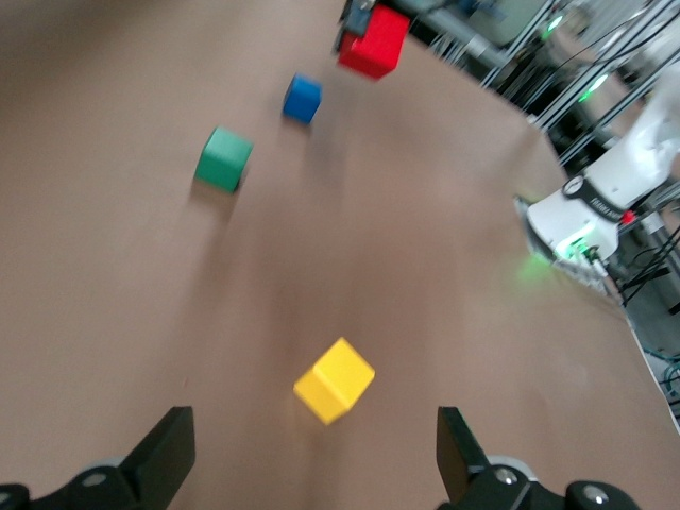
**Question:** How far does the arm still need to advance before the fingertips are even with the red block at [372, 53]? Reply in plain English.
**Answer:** The remaining forward travel before the fingers are even with the red block at [372, 53] is 35.0cm.

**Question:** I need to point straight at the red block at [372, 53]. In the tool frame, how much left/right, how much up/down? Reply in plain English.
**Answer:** Aligning the claw with the red block at [372, 53] in the end effector's frame takes 4.4cm to the right and 27.8cm up.

